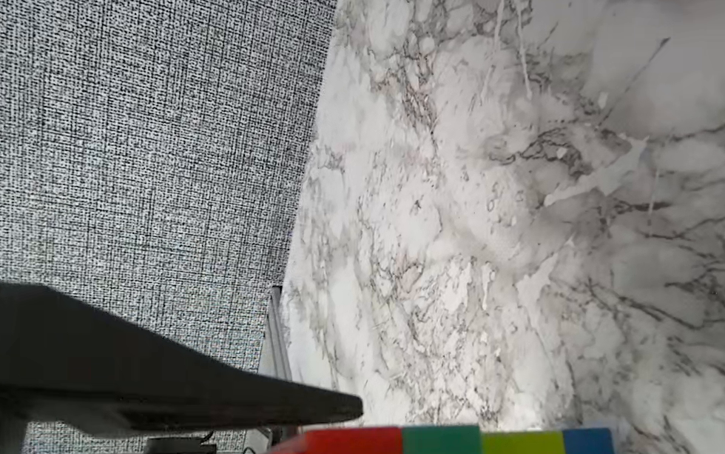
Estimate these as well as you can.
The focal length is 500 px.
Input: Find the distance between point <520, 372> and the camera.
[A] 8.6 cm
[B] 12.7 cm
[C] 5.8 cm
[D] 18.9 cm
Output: D
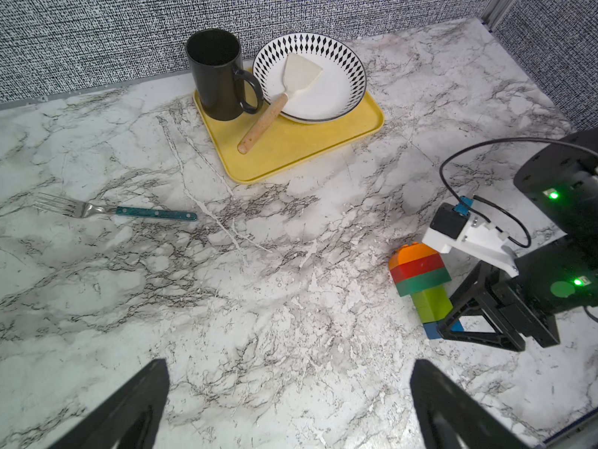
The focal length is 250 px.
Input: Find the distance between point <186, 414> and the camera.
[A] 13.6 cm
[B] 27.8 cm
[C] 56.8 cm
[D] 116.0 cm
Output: B
